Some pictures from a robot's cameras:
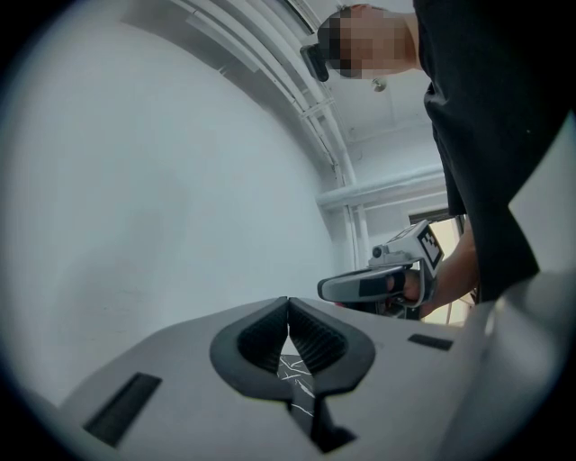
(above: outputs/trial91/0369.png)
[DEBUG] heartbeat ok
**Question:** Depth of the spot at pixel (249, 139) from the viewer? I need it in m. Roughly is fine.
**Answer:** 0.9

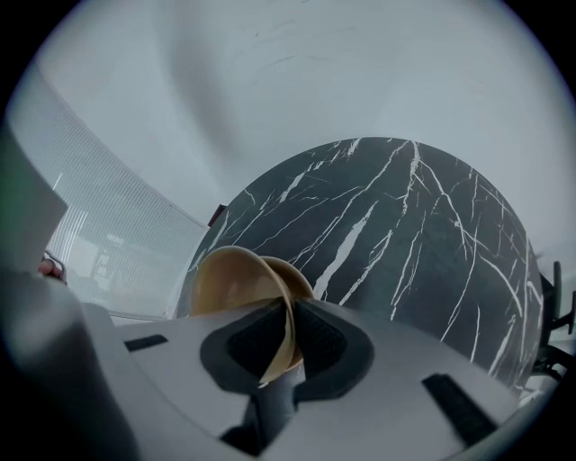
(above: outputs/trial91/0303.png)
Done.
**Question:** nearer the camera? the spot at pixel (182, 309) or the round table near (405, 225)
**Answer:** round table near (405, 225)

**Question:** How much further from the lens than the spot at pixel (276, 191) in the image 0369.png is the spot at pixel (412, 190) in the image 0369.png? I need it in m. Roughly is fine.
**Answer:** 0.2

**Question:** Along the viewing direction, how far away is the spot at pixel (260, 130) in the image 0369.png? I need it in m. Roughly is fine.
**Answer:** 1.0

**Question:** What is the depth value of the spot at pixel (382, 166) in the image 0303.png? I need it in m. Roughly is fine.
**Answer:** 0.2

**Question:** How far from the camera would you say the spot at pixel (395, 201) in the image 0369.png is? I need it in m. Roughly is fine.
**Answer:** 1.6

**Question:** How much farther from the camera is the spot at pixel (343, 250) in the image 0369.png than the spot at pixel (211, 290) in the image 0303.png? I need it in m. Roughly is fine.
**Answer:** 1.8

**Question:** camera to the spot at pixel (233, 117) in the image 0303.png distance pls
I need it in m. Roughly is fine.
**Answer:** 0.3

